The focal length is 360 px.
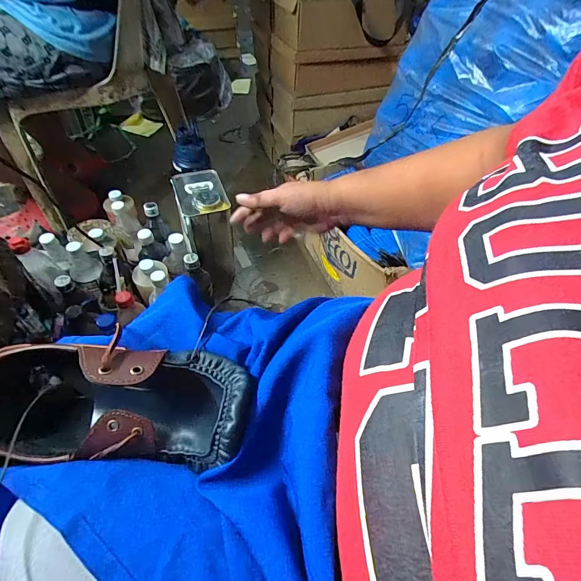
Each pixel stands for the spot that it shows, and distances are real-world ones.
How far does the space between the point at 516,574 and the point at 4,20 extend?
37.66 inches

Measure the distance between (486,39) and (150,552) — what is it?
71.5cm

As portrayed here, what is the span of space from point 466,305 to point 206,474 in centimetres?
21.7

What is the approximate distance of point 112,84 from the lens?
755 millimetres

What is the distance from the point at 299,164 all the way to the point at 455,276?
36.77 inches

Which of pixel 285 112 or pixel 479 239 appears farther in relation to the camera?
pixel 285 112

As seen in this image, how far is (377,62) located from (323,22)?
0.670 feet

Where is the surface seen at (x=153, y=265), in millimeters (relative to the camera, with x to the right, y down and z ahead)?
(-292, -54, 761)

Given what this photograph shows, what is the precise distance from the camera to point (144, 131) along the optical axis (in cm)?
137.8

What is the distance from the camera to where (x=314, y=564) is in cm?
19.5

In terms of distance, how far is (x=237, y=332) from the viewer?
0.330 metres

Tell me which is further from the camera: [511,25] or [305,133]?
[305,133]

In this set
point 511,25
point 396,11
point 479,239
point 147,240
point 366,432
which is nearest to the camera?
point 479,239

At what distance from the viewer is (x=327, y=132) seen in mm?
1037

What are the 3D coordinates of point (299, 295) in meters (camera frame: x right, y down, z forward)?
(0.024, 0.014, 0.934)

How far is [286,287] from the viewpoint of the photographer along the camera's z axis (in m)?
0.946

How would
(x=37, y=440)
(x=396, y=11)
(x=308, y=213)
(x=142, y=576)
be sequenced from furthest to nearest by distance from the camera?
(x=396, y=11) → (x=308, y=213) → (x=37, y=440) → (x=142, y=576)

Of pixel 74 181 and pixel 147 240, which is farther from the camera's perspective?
pixel 74 181

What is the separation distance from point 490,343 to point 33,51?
878 millimetres

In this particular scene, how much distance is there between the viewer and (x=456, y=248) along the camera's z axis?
173 mm

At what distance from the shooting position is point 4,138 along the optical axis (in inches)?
30.64

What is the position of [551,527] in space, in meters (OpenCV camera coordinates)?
(0.067, 0.061, 0.092)

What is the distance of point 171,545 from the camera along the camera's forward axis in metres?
0.229
